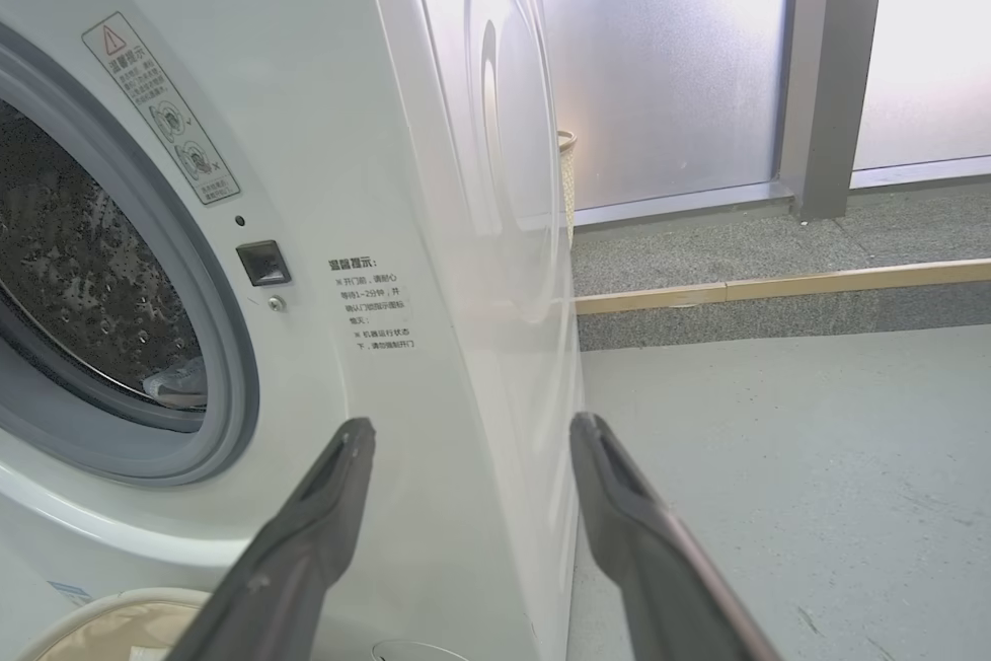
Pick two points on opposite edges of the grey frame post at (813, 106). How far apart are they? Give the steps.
Physical span ~ 12.4 cm
Opposite edges: (786, 104), (861, 110)
Apparent span = sqrt((861 - 786)**2 + (110 - 104)**2) = 75 px
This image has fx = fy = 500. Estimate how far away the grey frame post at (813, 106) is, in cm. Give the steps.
Distance = focal length * physical span / apparent span = 500 * 12.4 / 75 = 82.7 cm
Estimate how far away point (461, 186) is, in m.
0.23
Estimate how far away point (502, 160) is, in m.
0.30
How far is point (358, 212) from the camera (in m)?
0.20
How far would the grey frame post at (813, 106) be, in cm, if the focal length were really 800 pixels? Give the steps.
Distance = focal length * physical span / apparent span = 800 * 12.4 / 75 = 132.3 cm
